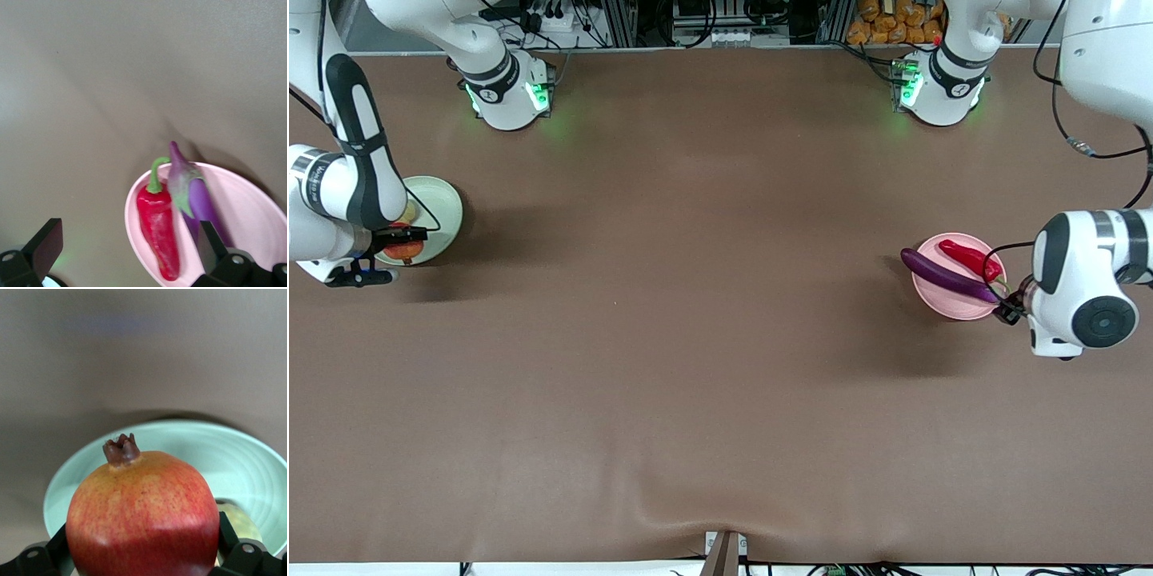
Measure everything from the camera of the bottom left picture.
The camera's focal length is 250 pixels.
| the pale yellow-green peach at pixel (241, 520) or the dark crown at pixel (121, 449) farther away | The pale yellow-green peach. |
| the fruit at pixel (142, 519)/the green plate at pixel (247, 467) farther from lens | The green plate. |
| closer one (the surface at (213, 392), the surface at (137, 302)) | The surface at (137, 302). |
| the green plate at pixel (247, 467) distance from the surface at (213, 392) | 3 in. |
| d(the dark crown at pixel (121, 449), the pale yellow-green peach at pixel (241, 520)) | 6 in. |
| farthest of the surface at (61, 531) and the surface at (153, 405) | The surface at (153, 405). |
